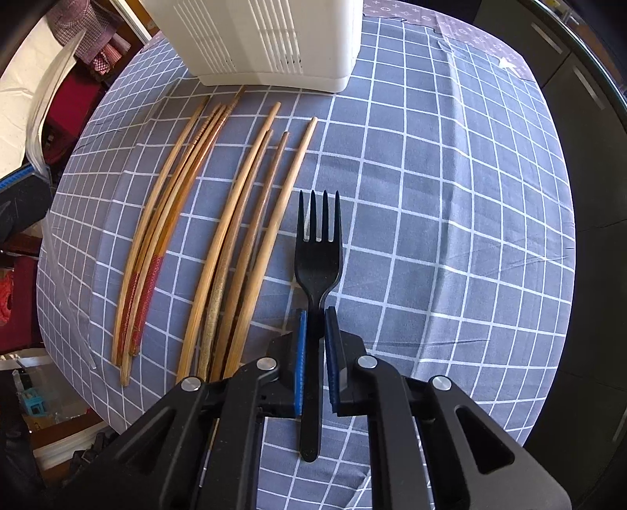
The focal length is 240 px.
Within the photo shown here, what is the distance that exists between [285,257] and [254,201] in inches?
1.58

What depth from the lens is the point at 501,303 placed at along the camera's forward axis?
0.119 m

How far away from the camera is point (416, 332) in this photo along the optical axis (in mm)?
124

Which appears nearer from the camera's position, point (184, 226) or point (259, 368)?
point (259, 368)

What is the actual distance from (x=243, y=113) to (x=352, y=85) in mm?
85

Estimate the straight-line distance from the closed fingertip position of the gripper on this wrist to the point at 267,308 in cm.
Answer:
2.8

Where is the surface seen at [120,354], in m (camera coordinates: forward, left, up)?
(0.138, 0.154, -0.077)

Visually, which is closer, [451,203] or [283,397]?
[283,397]

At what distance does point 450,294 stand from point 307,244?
0.089 metres

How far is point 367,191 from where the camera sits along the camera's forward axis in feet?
0.445

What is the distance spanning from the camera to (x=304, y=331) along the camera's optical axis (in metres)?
0.103

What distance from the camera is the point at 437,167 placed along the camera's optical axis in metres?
0.133

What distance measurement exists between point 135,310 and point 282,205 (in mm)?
131

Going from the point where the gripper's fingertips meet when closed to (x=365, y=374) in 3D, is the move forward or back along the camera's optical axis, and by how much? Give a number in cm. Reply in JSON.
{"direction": "back", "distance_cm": 5.4}

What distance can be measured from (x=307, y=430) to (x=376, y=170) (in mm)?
159

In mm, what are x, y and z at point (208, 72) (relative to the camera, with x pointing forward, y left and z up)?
(140, 84, 151)

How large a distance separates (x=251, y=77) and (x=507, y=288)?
23.7 cm

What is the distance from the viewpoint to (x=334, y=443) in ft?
0.392

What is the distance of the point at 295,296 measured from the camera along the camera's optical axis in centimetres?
13.3

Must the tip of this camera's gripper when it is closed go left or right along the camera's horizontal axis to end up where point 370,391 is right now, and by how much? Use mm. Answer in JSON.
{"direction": "right", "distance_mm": 18}

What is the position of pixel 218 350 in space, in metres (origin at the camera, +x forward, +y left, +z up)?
(0.131, 0.056, -0.055)

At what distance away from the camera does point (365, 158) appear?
5.44 inches

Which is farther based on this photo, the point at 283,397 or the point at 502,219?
the point at 502,219

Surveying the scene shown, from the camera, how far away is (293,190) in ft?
0.461

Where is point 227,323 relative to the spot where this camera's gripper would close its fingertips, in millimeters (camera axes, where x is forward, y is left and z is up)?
(3, 50, -1)
